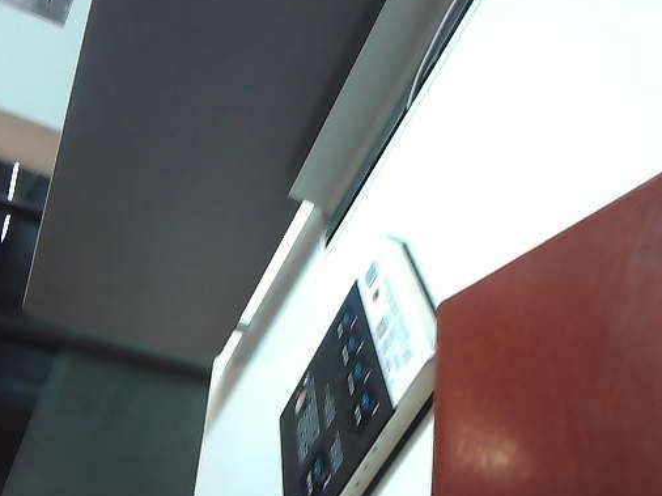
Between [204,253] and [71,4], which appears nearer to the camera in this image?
[204,253]

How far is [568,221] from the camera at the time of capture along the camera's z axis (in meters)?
0.339

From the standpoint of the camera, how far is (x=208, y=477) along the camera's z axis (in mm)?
934

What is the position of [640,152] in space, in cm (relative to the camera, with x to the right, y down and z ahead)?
(16.0, -4.9, 30.5)

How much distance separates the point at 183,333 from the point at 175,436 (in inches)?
107.98

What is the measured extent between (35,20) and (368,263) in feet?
6.367

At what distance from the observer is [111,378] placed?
11.904ft

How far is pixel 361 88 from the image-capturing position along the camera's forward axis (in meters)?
0.717

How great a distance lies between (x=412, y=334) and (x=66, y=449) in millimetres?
3363

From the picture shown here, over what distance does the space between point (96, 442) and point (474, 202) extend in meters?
3.393

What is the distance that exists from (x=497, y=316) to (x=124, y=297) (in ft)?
2.463

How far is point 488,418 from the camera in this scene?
311mm

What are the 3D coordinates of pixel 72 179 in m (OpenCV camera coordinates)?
(-0.343, -0.090, 0.815)

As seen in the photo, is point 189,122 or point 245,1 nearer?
point 245,1

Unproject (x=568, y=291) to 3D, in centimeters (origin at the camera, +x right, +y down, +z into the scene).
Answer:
(11.6, 2.1, 28.6)

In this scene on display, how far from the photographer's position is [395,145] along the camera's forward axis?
64.4 centimetres

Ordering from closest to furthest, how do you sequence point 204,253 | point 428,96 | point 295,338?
point 428,96, point 295,338, point 204,253

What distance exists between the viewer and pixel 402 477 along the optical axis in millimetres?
413

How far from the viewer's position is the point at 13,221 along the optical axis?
4.332m

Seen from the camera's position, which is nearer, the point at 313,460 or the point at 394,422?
the point at 394,422

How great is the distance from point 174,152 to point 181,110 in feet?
0.203

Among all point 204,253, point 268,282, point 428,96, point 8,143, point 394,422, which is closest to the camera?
point 394,422

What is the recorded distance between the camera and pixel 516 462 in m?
0.280
